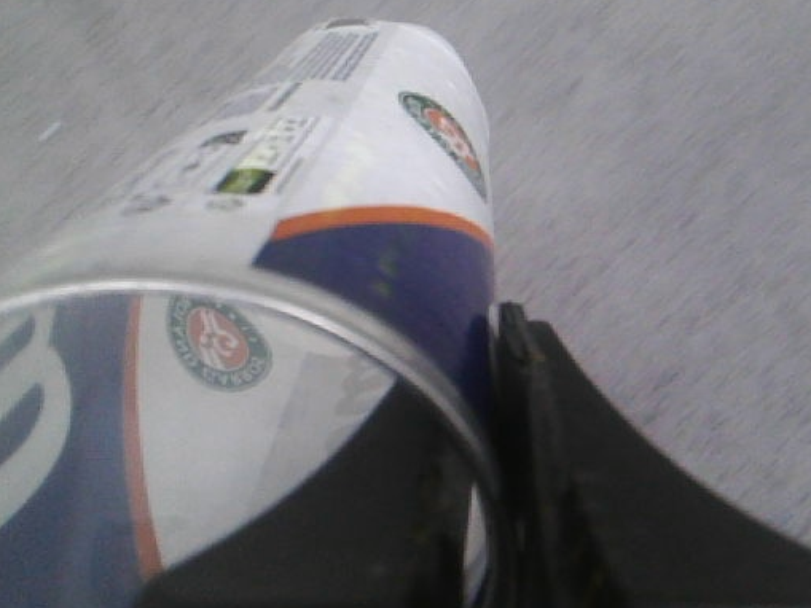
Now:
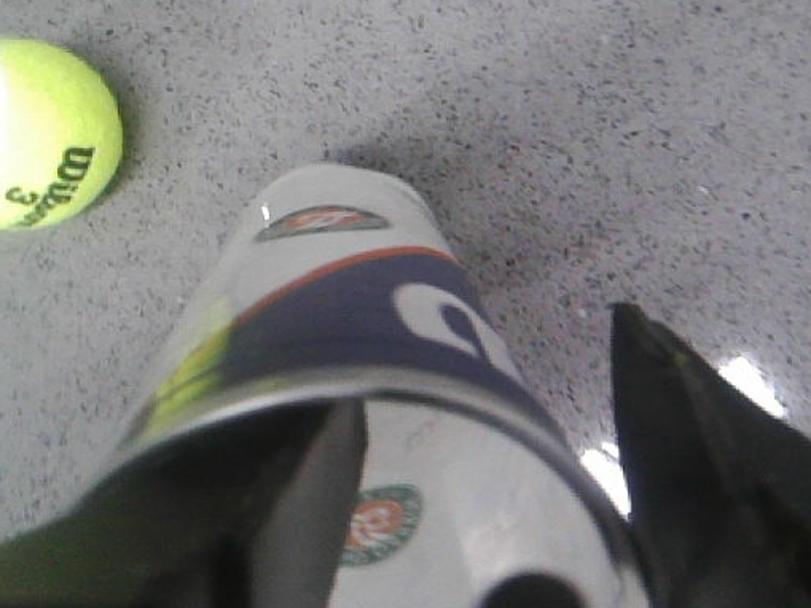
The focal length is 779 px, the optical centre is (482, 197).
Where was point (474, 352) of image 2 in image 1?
moved
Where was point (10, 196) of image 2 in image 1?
out of view
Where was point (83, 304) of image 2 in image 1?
out of view
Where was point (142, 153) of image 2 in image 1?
out of view
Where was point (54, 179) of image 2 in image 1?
out of view
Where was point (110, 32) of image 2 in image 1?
out of view
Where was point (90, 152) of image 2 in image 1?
out of view
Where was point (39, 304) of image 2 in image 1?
out of view
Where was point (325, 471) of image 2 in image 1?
on the gripper
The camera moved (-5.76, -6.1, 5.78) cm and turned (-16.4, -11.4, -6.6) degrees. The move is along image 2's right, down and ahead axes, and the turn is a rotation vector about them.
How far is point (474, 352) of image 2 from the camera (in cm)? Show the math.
Same point in image 1: it moved, so can't triangulate
Depth ≈ 12.7 cm
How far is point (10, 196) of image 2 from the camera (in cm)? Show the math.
Same point in image 1: out of view, so can't triangulate
Depth ≈ 26.2 cm
